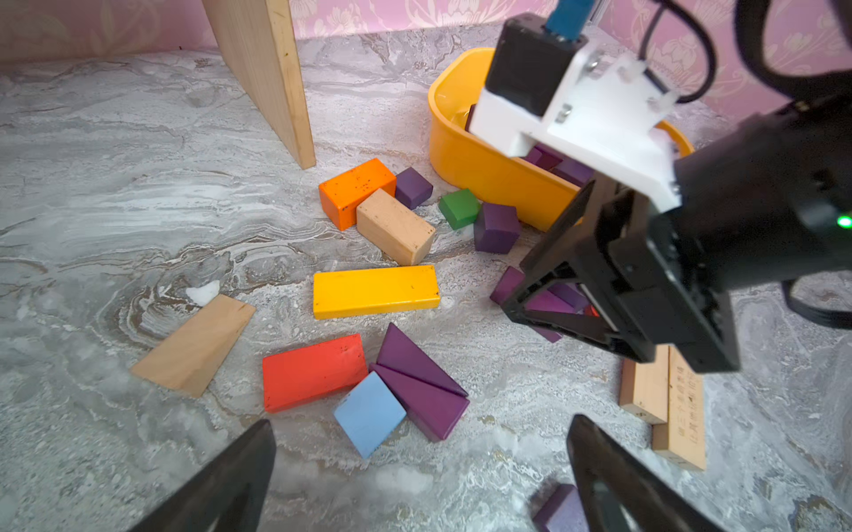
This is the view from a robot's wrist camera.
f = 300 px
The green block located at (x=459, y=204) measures 0.035 m across.
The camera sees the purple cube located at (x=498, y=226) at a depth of 0.247 m.
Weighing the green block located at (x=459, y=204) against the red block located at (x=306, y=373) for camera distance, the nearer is the red block.
